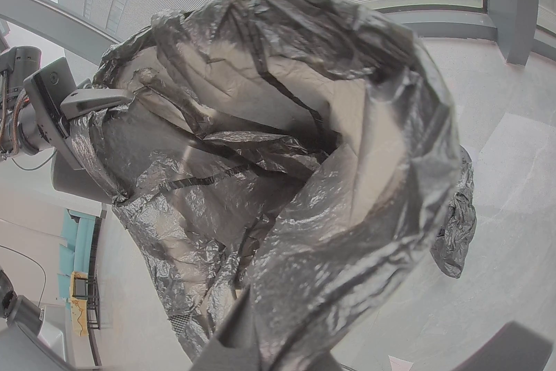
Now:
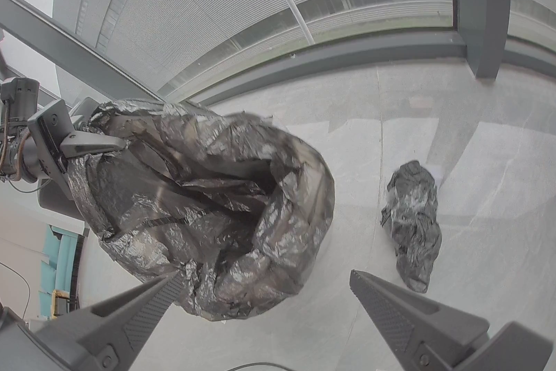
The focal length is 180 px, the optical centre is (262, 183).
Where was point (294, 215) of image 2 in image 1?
moved
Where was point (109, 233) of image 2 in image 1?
moved
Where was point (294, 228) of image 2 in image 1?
moved
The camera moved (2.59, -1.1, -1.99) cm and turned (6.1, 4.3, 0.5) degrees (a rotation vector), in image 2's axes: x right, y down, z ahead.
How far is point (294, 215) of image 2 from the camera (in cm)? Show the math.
Match in image 1: it moved, so can't triangulate
Depth ≈ 12.1 cm
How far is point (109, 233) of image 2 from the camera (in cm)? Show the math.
Match in image 1: it moved, so can't triangulate
Depth ≈ 15.7 cm
